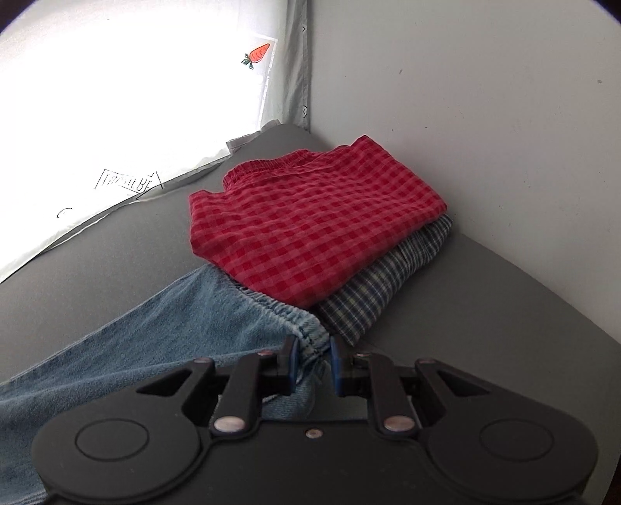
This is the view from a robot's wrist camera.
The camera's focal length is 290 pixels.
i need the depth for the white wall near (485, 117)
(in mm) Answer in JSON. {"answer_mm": 272}
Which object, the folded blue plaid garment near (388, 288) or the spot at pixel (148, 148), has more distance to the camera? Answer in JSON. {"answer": "spot at pixel (148, 148)"}
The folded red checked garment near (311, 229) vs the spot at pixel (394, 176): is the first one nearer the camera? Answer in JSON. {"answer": true}
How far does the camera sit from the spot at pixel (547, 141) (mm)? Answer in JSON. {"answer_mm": 222}
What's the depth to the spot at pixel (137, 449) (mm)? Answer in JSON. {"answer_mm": 40}
